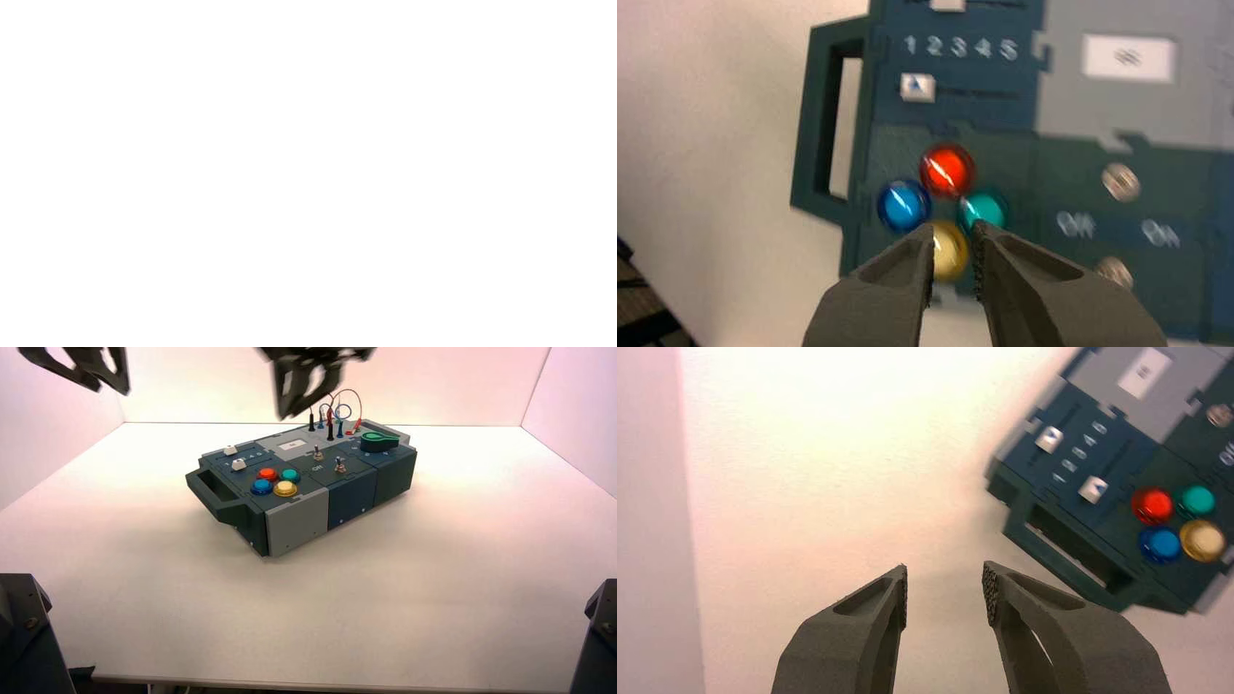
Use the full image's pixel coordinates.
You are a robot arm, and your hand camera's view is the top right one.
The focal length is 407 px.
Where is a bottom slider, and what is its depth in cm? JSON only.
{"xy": [918, 87], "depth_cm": 23.9}
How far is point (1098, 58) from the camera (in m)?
0.24
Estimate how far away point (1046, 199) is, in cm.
23.6
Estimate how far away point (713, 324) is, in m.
0.35
